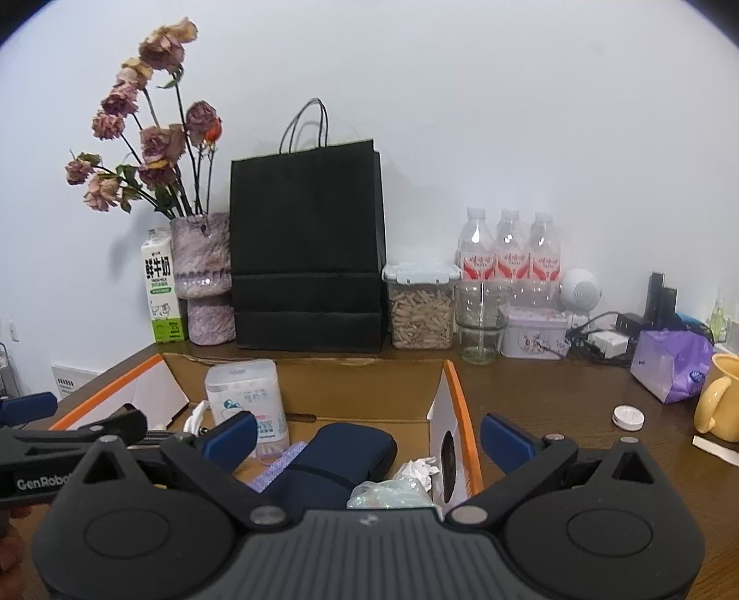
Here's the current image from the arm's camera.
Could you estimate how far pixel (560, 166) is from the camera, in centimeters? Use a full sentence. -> Seen from the camera, pixel (560, 166) lies at a depth of 51.4 centimeters.
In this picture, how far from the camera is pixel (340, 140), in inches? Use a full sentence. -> Pixel (340, 140) has a depth from the camera of 22.1 inches.
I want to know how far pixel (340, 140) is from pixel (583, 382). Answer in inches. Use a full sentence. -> Pixel (340, 140) and pixel (583, 382) sit about 22.5 inches from each other.
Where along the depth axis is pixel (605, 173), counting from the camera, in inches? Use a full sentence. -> Looking through the camera, pixel (605, 173) is about 19.6 inches away.
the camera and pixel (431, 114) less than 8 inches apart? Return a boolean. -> false
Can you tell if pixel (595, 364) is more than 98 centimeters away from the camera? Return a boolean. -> false
